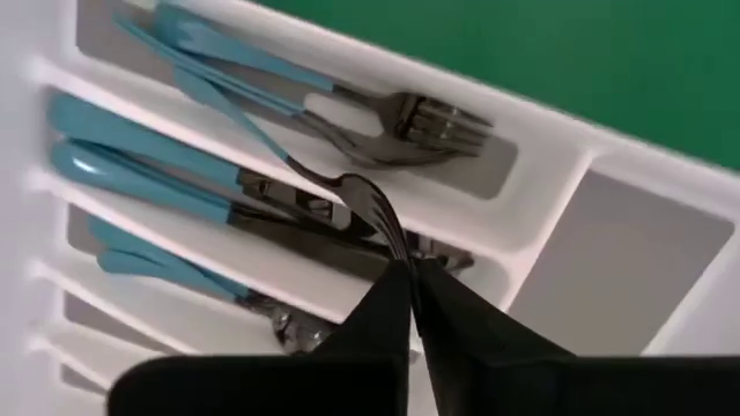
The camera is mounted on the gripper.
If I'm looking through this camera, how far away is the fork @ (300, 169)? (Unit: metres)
0.178 m

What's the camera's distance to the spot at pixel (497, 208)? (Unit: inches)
7.1 in

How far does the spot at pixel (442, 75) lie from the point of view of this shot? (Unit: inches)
5.7 in

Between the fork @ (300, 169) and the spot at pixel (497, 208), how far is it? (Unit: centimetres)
9.7 cm

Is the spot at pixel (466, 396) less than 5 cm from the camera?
no

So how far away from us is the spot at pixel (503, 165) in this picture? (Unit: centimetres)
17.6 cm

